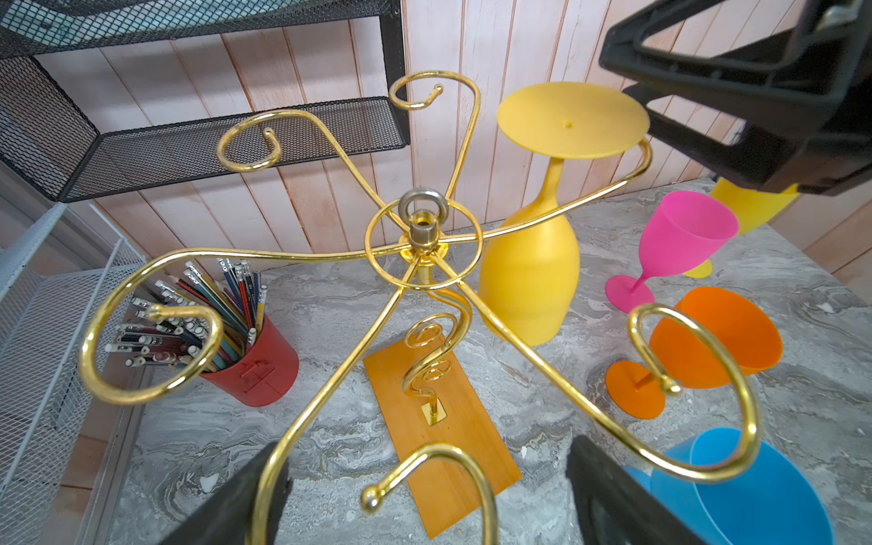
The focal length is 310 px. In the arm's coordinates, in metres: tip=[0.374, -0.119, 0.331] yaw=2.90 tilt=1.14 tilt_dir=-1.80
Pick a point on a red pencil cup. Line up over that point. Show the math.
Red pencil cup: at (255, 364)
Spot straight below the gripper: (433, 520)
Gap right in the picture ~ -0.201 m
Gap up in the picture ~ 0.135 m
Picture right, in the arm's axes = (cos(yaw), sin(yaw)) = (cos(2.90), sin(2.90)) = (-0.971, 0.239)
Picture up, in the arm's axes = (-sin(yaw), cos(yaw)) = (-0.239, -0.971)
Move = gap right * picture right + gap up * picture up = -0.201 * (-0.971, 0.239) + 0.135 * (-0.239, -0.971) = (0.163, -0.179) m
Target = tip + move = (0.374, -0.119) + (0.163, -0.179) = (0.537, -0.298) m
Distance to move = sqrt(0.163**2 + (-0.179)**2) = 0.242 m
Already lined up (within 0.02 m)? 0.242 >= 0.02, so no
